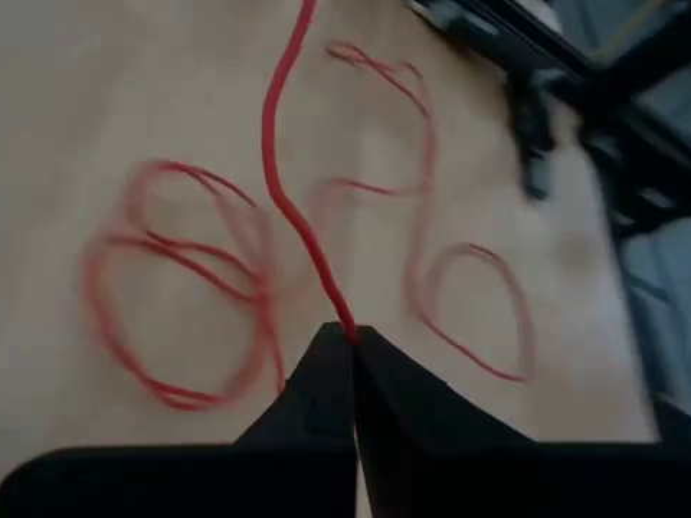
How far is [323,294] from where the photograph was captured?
225 mm

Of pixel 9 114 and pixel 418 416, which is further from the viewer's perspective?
pixel 9 114

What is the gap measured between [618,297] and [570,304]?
68 millimetres

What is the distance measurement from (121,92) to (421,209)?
0.178m

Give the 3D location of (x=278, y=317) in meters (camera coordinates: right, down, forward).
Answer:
(-0.030, 0.026, 0.207)

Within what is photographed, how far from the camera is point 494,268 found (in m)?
0.309

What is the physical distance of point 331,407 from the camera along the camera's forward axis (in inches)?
2.58

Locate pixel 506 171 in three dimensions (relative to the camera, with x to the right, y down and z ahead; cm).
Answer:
(12.2, -6.7, 36.6)

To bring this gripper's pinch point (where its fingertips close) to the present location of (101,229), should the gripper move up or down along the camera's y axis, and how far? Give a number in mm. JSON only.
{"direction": "up", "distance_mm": 32}

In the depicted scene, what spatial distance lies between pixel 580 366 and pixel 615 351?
4.9 cm

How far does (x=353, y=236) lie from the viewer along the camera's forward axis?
0.252 metres

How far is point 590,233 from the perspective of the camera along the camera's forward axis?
0.399 m

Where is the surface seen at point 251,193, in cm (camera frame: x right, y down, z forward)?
(-4.7, -3.2, 22.6)

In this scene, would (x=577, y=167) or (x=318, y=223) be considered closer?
(x=318, y=223)

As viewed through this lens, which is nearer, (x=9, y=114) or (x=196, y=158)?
(x=9, y=114)

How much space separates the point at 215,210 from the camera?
0.211 m

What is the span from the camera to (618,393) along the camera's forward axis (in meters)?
0.328

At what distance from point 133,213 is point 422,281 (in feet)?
0.514

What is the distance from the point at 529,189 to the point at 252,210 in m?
0.236

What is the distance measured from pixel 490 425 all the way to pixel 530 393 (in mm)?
240

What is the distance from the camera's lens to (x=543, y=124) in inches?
16.10

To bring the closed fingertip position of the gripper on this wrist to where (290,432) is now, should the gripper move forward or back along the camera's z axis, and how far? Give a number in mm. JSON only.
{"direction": "back", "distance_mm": 52}

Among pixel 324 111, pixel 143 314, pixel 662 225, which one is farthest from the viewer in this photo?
pixel 662 225

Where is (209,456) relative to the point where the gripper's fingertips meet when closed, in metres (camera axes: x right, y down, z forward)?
(-0.012, -0.005, -0.075)

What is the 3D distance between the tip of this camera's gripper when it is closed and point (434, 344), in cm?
15.2

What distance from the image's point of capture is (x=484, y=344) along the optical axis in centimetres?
27.4

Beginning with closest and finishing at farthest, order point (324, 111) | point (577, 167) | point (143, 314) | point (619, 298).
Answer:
point (143, 314), point (324, 111), point (619, 298), point (577, 167)
